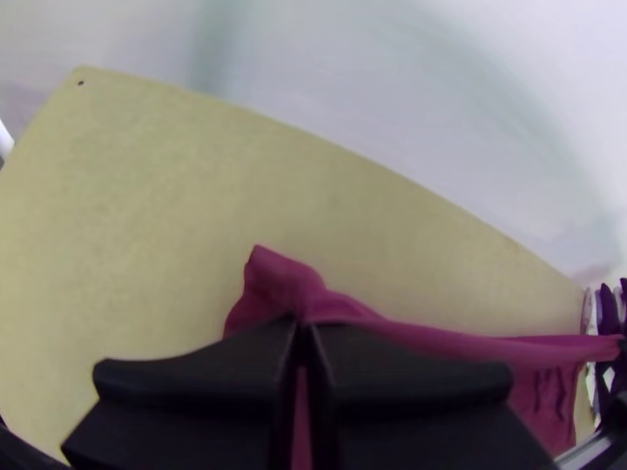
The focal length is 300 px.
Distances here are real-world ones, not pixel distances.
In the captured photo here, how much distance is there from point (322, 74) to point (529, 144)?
0.29m

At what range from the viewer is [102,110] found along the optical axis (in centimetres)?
20.8

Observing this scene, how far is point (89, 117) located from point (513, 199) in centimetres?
58.4

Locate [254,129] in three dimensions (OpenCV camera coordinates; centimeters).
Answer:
(-5.4, -9.8, 26.2)

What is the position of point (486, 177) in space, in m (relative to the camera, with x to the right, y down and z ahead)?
(0.263, -0.088, 0.397)

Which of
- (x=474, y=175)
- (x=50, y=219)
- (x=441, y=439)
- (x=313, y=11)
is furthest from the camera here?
(x=474, y=175)

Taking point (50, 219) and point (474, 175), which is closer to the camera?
point (50, 219)

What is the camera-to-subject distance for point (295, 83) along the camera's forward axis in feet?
1.06

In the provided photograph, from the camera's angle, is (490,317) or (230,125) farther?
(490,317)

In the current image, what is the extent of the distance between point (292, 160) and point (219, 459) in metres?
0.25

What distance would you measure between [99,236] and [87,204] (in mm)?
30

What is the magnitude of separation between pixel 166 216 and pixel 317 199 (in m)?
0.13

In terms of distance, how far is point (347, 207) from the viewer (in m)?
0.27

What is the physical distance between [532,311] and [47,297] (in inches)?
21.75

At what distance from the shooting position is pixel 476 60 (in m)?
0.25

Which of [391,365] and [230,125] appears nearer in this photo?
[391,365]

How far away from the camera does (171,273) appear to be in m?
0.19

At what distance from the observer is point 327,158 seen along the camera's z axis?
28.2cm

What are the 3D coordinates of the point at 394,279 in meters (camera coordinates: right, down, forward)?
(0.074, 0.040, 0.263)

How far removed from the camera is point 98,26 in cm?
22.8

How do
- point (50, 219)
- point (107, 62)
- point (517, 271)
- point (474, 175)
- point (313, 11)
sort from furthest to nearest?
1. point (474, 175)
2. point (517, 271)
3. point (107, 62)
4. point (313, 11)
5. point (50, 219)

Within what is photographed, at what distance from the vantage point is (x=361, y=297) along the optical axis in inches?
9.58

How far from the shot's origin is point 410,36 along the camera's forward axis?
0.813ft
